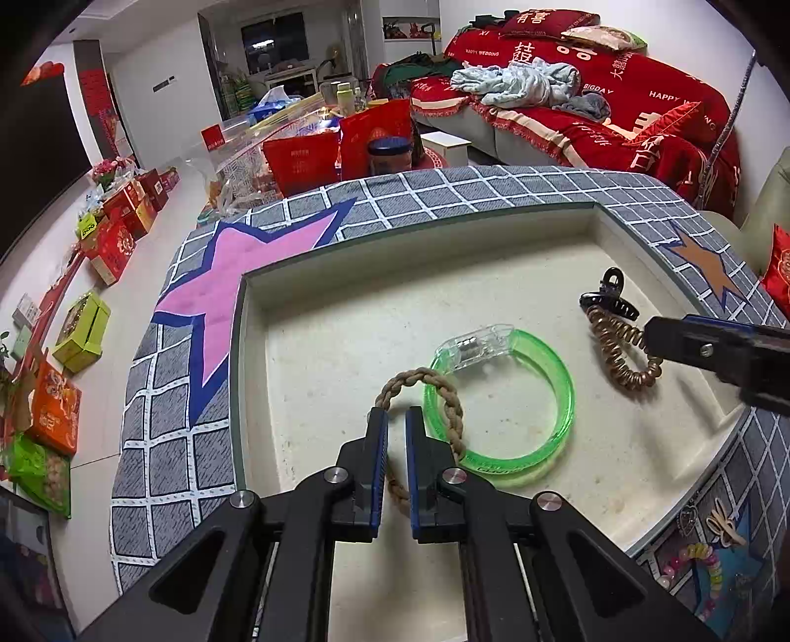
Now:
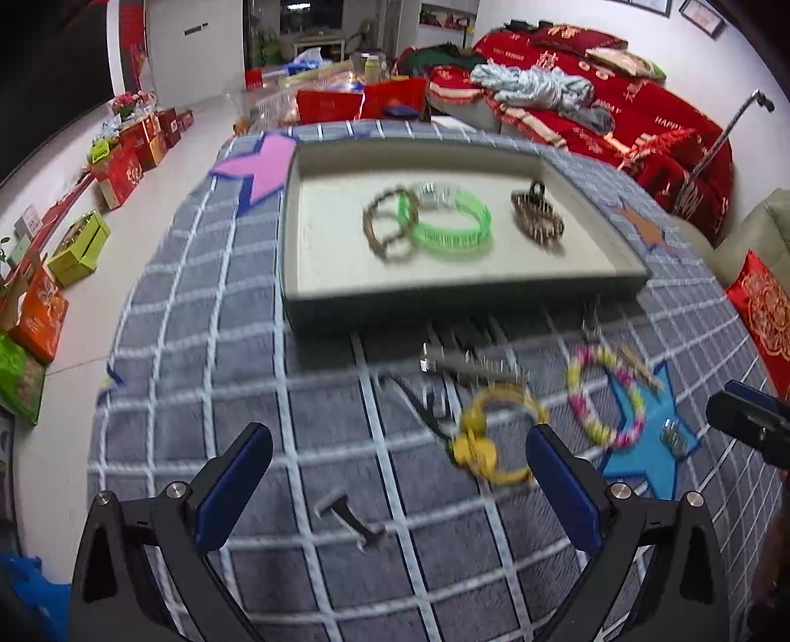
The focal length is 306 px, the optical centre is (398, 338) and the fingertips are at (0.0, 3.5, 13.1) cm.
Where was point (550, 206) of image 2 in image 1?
[630, 304]
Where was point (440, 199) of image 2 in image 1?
[487, 354]
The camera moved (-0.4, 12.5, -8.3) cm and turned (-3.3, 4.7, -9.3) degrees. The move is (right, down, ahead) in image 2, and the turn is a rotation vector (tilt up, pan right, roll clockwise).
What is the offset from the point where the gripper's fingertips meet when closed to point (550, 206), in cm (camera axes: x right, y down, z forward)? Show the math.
Same point in image 1: (630, 304)
Lens distortion: too large to triangulate
Depth by eye ≈ 25.2 cm
Right of the camera ≈ 14.8 cm
Down from the camera ≈ -12.9 cm
Offset = (right, down, depth) − fingertips = (14.8, -12.9, 25.2) − (0.0, 3.5, 13.1) = (14.8, -16.4, 12.1) cm
Would closing now pinch that exact spot? no
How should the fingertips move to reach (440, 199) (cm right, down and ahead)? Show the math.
Same point in image 1: (487, 354)
Lens distortion: too large to triangulate
Depth by eye ≈ 24.6 cm
Right of the camera ≈ 3.7 cm
Down from the camera ≈ -12.2 cm
Offset = (right, down, depth) − fingertips = (3.7, -12.2, 24.6) − (0.0, 3.5, 13.1) = (3.7, -15.7, 11.5) cm
Would closing now pinch that exact spot? no
